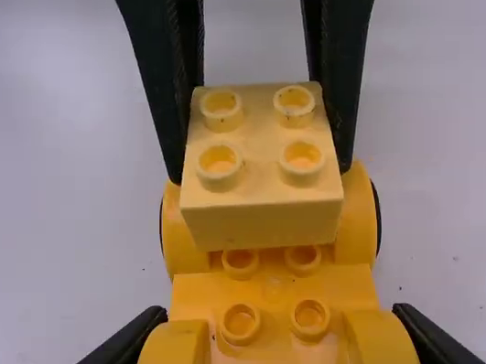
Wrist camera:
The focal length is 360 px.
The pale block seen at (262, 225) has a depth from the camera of 7.5 cm.
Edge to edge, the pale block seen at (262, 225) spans 3.2 cm.
